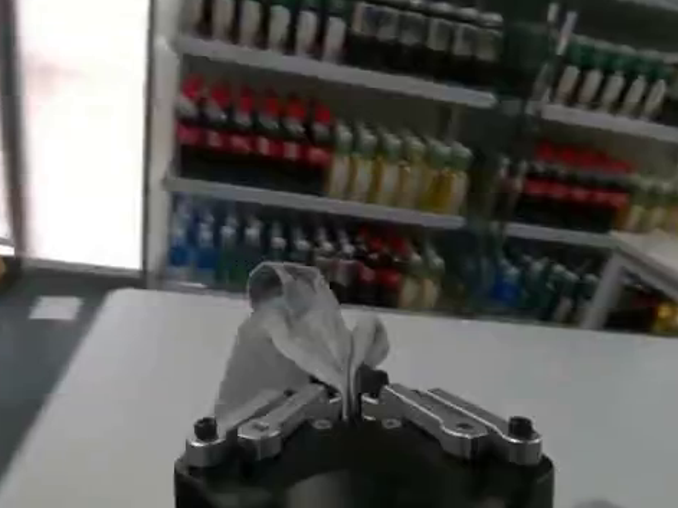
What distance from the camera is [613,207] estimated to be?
1564mm

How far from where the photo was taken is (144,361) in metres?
0.481

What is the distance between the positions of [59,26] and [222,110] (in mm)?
853

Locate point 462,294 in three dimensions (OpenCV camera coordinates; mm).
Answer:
(381, 125, 1483)

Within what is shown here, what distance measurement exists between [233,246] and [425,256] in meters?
0.612

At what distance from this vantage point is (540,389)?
577mm

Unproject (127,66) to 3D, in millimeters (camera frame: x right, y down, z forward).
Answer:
(-769, -679, 1694)

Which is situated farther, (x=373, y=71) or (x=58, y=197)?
(x=58, y=197)

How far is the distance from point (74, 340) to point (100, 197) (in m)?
0.579

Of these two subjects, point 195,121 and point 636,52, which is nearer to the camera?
point 195,121

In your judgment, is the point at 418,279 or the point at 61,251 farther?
the point at 61,251

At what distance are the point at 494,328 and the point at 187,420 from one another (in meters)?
0.454

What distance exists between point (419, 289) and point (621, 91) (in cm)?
84.5

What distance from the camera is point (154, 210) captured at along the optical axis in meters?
1.281

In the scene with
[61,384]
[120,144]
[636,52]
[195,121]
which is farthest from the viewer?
[120,144]

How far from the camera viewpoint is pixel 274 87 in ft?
5.035

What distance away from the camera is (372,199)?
1.413 m

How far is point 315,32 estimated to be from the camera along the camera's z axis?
1245 mm

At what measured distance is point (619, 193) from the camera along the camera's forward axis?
1.544 metres

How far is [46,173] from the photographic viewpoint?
179.6cm

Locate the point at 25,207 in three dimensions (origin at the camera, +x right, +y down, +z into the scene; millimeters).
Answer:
(-1248, -183, 1828)

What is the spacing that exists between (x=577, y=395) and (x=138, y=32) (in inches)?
69.01

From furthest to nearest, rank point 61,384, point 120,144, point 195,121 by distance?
point 120,144 → point 195,121 → point 61,384
